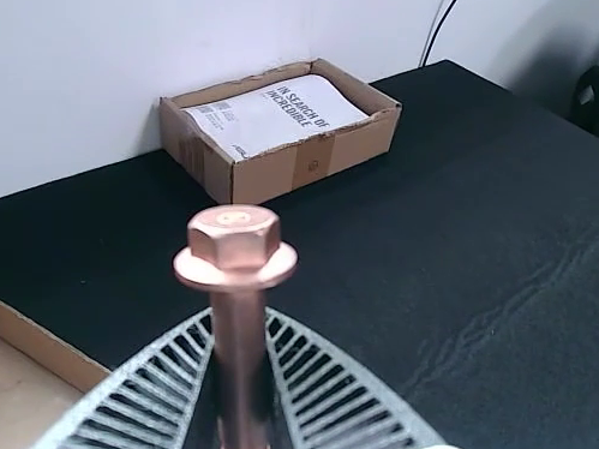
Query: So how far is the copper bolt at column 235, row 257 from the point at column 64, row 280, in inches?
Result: 15.4 inches
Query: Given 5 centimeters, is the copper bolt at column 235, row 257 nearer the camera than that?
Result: No
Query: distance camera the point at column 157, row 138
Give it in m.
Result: 0.605 meters
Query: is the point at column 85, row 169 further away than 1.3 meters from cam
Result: No
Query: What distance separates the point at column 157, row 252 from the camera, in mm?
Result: 479 millimeters
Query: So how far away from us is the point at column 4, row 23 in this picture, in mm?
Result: 433 millimeters
